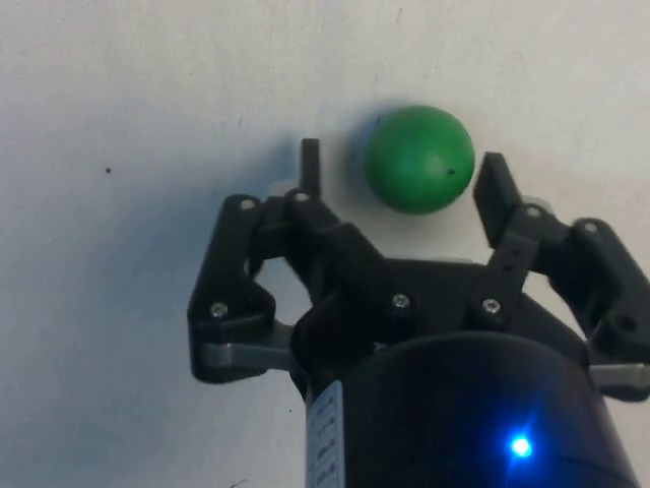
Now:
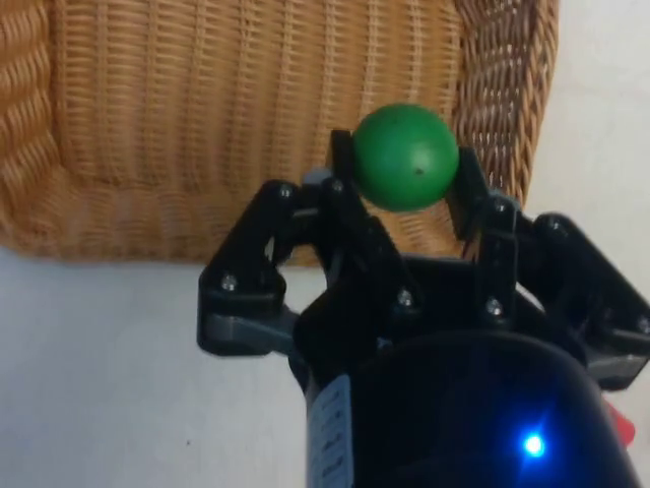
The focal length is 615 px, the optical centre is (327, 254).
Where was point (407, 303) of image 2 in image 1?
moved
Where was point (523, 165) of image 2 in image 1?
out of view
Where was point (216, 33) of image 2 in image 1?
out of view
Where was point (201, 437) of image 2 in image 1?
[131, 164]
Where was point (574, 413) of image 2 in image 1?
on the gripper
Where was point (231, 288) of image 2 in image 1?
moved
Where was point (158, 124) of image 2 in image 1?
out of view
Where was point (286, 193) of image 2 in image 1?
moved
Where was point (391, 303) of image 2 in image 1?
moved
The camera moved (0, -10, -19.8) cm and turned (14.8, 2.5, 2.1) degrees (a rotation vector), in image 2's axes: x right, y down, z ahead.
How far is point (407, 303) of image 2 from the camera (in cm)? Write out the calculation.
Match in image 1: it moved, so can't triangulate
Depth ≈ 13.6 cm
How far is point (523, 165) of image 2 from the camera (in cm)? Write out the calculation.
Match in image 1: out of view, so can't triangulate
Depth ≈ 36.2 cm
